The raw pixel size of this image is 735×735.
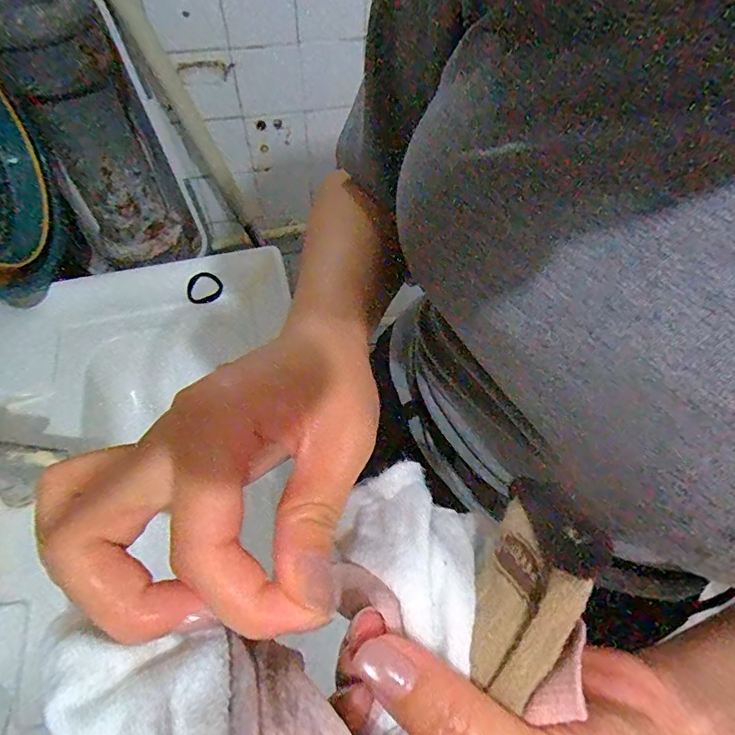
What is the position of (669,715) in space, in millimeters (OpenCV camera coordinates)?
(89, 103, 140)

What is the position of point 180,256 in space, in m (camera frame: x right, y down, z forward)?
(-0.335, -0.199, 0.846)

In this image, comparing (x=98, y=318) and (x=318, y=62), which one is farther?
(x=318, y=62)

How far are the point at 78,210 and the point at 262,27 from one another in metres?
0.40

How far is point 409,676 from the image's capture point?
0.12 metres

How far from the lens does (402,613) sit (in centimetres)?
13.8

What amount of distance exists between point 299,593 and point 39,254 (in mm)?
734

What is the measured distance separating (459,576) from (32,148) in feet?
2.39

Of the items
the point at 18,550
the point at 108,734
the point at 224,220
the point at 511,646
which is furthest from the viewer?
the point at 224,220

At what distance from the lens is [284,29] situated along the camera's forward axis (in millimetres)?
740

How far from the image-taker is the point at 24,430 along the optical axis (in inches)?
22.54

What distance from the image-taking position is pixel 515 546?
0.16 m

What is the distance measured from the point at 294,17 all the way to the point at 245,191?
302mm

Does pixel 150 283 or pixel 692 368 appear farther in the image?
pixel 150 283

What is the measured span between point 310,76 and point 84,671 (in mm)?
906

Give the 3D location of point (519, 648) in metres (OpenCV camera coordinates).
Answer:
(0.043, 0.080, 0.135)

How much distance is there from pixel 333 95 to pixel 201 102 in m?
0.23

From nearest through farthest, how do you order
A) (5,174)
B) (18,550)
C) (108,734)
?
1. (108,734)
2. (18,550)
3. (5,174)

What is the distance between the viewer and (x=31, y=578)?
0.49m

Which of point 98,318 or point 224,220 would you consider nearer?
point 98,318

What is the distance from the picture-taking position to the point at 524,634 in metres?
0.14

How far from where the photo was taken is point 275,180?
93.5 centimetres

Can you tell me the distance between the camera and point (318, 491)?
14.3 cm
